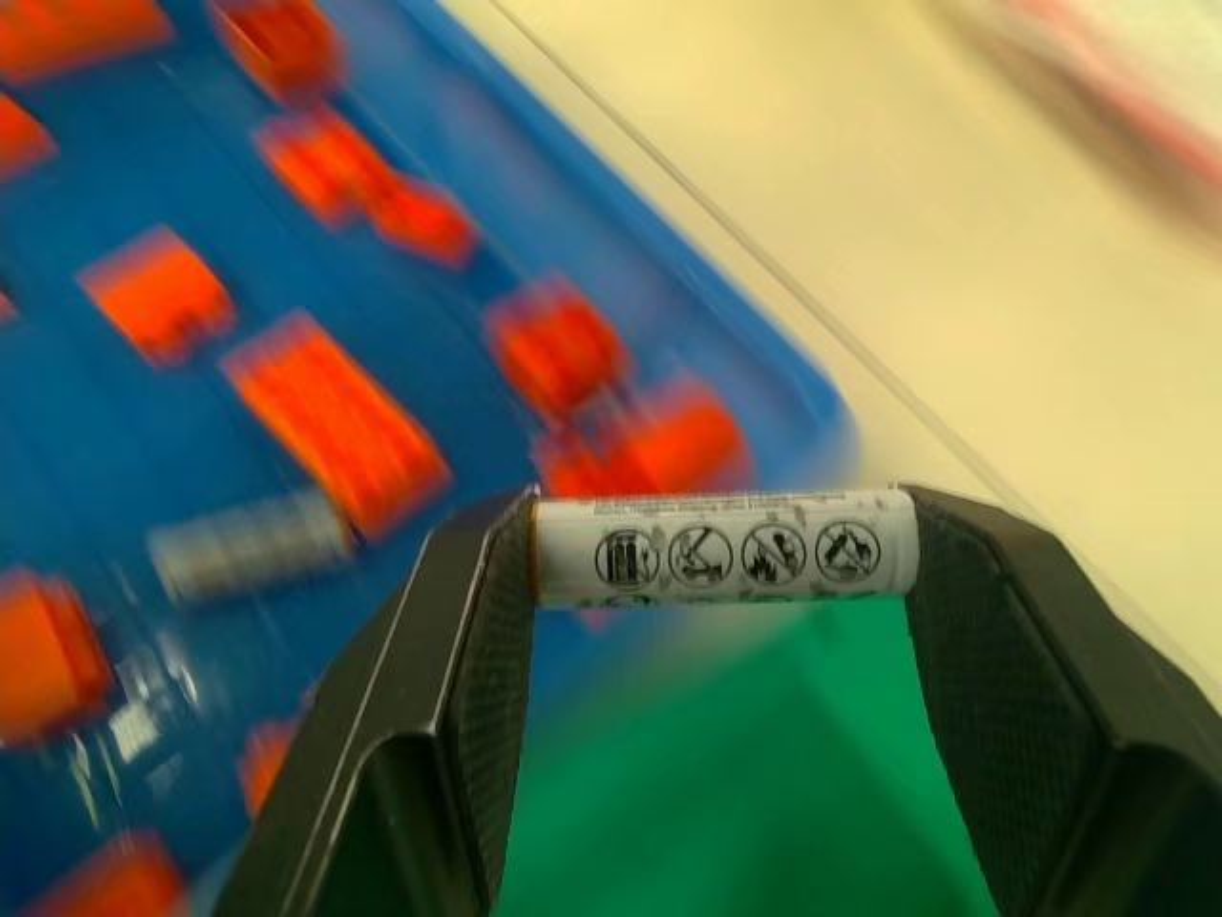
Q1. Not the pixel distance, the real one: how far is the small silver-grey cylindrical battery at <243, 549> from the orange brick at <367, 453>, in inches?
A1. 1.7

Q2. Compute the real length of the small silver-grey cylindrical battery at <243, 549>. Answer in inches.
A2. 2.0

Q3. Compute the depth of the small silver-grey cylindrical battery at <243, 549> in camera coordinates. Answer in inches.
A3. 8.3

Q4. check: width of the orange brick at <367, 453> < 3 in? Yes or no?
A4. Yes

